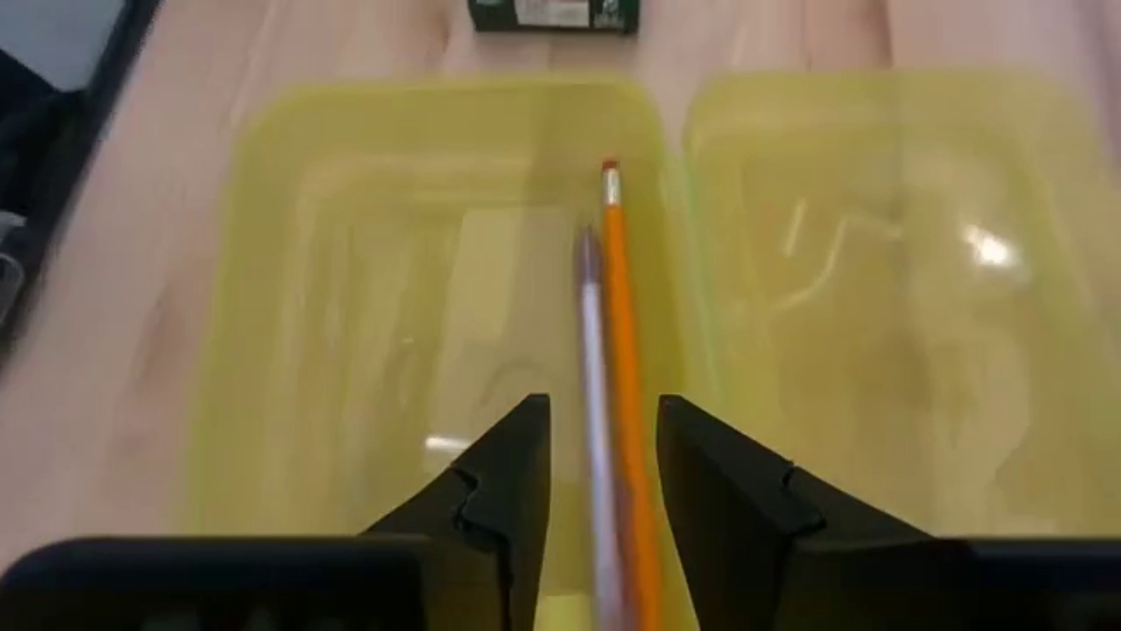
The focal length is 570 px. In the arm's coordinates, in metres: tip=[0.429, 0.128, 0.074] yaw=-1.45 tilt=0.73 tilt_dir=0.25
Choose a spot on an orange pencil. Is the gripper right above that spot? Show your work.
Orange pencil: pixel (624, 351)
Spot straight below the gripper: (618, 465)
Offset right in the image ≈ 0.003 m
Offset up in the image ≈ 0.037 m
Image right, in the arm's axes = (cos(yaw), sin(yaw)) = (cos(-1.45), sin(-1.45)) = (0.121, -0.993)
Image up, in the arm's axes = (-sin(yaw), cos(yaw)) = (0.993, 0.121)
Move = offset right × image right + offset up × image up = 0.003 × (0.121, -0.993) + 0.037 × (0.993, 0.121) = (0.037, 0.001) m
New position = tip + move = (0.429, 0.128) + (0.037, 0.001) = (0.466, 0.129) m
Distance to move = √(0.037² + 0.001²) = 0.037 m
Lined up (within 0.02 m)? 0.037 ≥ 0.02, so no
